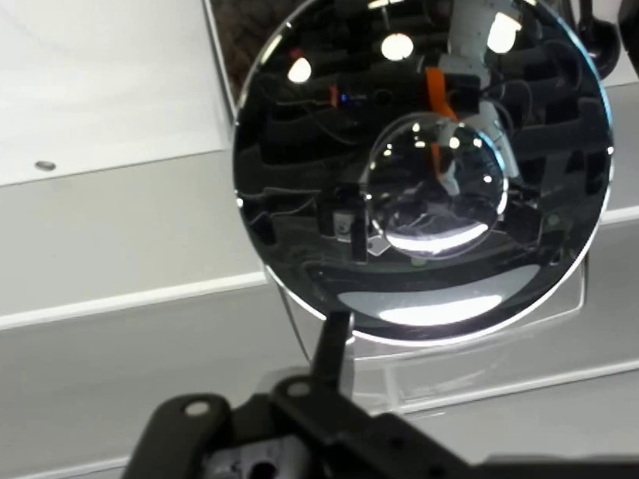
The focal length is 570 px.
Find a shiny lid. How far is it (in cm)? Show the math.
Pixel: (424, 139)
Edge pixels: (234, 159), (610, 159)
Size in pixels = 610 - 234 = 376 px
True size: about 12.1 cm
Distance from the camera = focal length * true size / size in pixels = 570 * 12.1 / 376 = 18.3 cm
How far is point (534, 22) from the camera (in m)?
0.171
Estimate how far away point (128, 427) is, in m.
0.363
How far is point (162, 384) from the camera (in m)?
0.368
